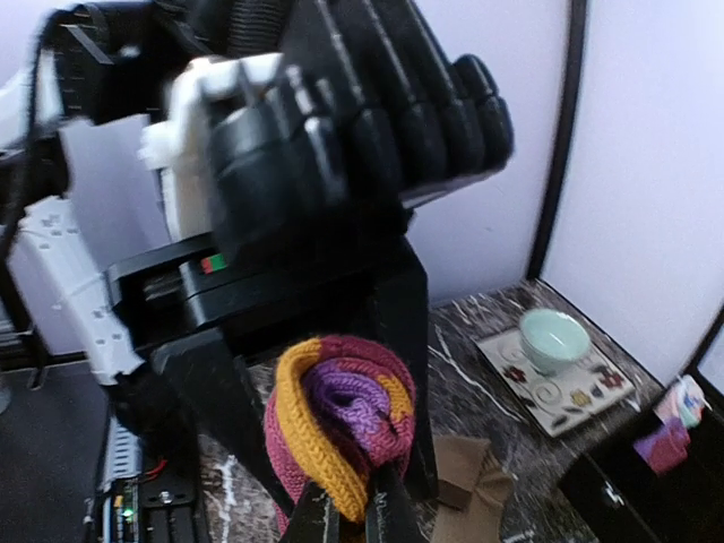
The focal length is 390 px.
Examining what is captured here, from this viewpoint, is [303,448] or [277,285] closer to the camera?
[303,448]

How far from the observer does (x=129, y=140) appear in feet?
1.45

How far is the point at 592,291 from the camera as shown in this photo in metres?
0.67

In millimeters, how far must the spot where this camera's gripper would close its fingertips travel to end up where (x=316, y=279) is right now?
52

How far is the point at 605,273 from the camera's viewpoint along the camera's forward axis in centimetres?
62.9

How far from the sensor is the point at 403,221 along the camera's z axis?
0.13 m

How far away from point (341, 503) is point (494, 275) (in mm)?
783

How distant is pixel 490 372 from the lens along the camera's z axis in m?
0.55

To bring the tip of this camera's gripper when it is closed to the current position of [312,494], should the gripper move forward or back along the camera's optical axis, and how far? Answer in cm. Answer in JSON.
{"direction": "back", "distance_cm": 2.3}

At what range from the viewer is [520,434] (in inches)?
17.85

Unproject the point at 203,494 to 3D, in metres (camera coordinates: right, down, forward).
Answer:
(-0.172, 0.259, 0.378)

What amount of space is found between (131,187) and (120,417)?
0.31 m

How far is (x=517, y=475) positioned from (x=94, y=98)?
0.53m

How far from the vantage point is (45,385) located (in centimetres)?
48.1

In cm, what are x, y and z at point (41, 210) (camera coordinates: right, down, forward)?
(-29.4, -5.8, 28.4)

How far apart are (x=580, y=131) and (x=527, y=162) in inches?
5.08

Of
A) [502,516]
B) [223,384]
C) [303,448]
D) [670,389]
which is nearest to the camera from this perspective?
[303,448]

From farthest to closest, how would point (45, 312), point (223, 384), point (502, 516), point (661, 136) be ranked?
1. point (45, 312)
2. point (661, 136)
3. point (502, 516)
4. point (223, 384)

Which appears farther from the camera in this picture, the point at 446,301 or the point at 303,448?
the point at 446,301

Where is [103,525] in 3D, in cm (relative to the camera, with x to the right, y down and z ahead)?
(-28.5, 29.1, 31.7)

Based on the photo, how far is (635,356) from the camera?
57.1 centimetres

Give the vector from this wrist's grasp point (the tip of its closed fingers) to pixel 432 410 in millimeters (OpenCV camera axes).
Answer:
(110, 135, 405)

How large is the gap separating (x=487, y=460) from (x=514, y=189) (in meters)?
0.50

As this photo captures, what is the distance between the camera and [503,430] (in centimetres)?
46.2

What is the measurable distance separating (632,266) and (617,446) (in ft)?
1.10

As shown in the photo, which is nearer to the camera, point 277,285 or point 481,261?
point 277,285

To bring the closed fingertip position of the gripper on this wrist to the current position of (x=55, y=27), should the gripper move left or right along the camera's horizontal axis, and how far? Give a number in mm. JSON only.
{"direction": "left", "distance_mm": 139}
